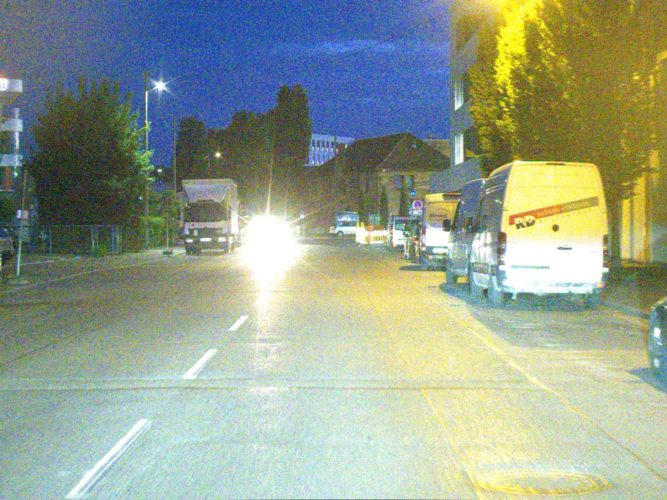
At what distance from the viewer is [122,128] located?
7603 cm

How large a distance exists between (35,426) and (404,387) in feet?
12.3

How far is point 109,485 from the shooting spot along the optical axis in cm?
805

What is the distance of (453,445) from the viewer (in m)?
9.65

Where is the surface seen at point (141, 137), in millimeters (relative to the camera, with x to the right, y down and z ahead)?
(-10389, -6013, 77097)

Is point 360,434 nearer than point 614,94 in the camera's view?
Yes

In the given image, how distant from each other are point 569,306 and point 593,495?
1855 centimetres

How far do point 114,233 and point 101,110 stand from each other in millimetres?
6952

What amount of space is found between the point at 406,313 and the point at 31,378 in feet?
34.6

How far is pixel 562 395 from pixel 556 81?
26208 millimetres

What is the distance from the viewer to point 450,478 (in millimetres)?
8355

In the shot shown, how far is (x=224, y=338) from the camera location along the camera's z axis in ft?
59.6

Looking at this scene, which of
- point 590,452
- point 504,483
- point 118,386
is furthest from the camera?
point 118,386

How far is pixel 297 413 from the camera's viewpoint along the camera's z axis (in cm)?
1099

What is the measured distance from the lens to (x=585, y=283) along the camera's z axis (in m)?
24.5

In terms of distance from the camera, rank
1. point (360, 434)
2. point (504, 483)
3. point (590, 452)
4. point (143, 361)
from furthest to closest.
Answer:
point (143, 361) → point (360, 434) → point (590, 452) → point (504, 483)

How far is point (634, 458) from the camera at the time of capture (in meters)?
9.08

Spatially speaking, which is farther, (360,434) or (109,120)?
(109,120)

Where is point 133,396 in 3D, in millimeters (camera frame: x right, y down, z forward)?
(-1705, 1243, 12192)

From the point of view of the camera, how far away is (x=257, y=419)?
10.8 metres

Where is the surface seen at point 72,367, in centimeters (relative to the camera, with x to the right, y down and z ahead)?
(-268, 120, 1465)

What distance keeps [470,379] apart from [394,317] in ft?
28.4
